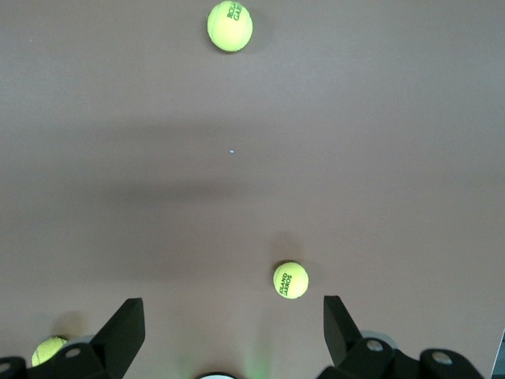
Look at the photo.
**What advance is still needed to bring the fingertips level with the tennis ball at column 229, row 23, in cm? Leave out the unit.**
30.9

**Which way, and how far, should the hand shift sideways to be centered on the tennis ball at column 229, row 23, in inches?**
left: 0.9

